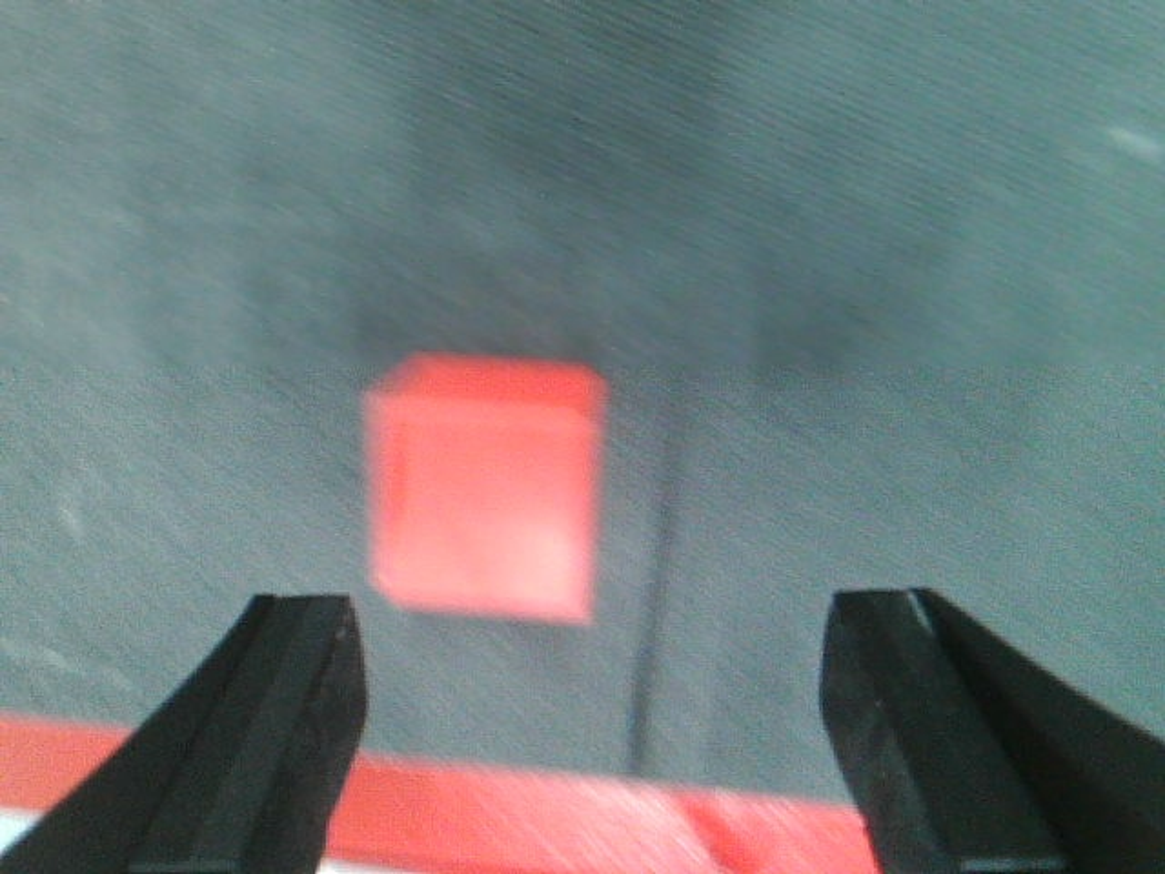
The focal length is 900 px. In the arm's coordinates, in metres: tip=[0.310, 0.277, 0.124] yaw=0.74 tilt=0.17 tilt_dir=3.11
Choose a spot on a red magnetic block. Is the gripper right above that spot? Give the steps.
Red magnetic block: pixel (483, 447)
Spot straight below the gripper: (598, 556)
Error right in the picture: about -0.018 m
Error up in the picture: about 0.017 m
Picture right, in the arm's axes = (cos(yaw), sin(yaw)) = (cos(0.74), sin(0.74)) = (0.738, 0.674)
Picture up, in the arm's axes = (-sin(yaw), cos(yaw)) = (-0.674, 0.738)
Move = error right * picture right + error up * picture up = -0.018 * (0.738, 0.674) + 0.017 * (-0.674, 0.738) = (-0.025, 0.000) m
Target = tip + move = (0.310, 0.277) + (-0.025, 0.000) = (0.285, 0.277) m
Length of the move = sqrt((-0.025)^2 + 0.000^2) = 0.025 m
Lined up (within 0.02 m)? 0.025 >= 0.02, so no
